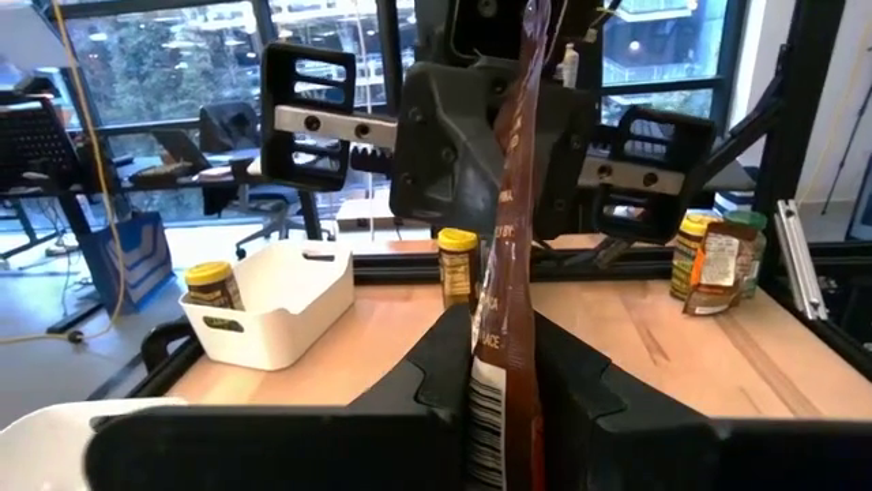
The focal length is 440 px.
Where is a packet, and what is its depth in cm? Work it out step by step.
Position in the image: (725, 253)
Endpoints: (708, 314), (734, 223)
Span in the image = sqrt((734 - 708)^2 + (314 - 223)^2) = 95 px
True span: about 11.0 cm
Distance = focal length * true span / span in the image = 440 * 11.0 / 95 = 50.9 cm
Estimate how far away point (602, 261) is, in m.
0.62
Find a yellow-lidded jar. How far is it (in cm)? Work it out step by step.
Position in the image: (453, 268)
Endpoints: (440, 270), (477, 270)
Span in the image = 477 - 440 = 37 px
True span: about 4.6 cm
Distance = focal length * true span / span in the image = 440 * 4.6 / 37 = 54.7 cm
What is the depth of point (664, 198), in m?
0.20
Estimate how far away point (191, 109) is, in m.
3.29
